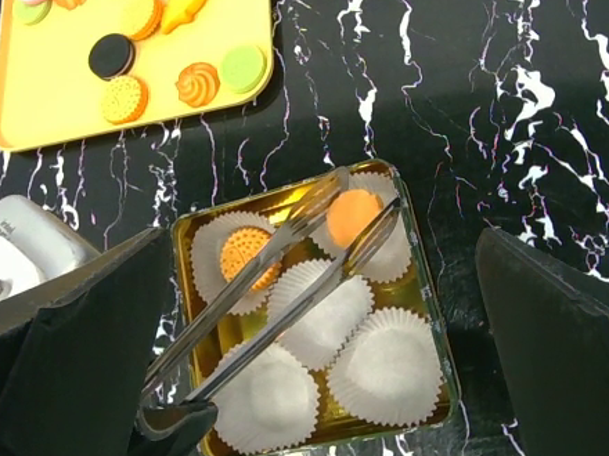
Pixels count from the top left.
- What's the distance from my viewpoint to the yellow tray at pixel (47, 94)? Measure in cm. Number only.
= 53.7
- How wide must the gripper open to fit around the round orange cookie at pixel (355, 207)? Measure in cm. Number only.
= 4.1
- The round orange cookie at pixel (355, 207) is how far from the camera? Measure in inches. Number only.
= 14.9
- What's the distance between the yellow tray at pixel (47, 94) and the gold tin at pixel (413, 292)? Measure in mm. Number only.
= 410
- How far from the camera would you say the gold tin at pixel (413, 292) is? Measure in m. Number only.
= 0.368
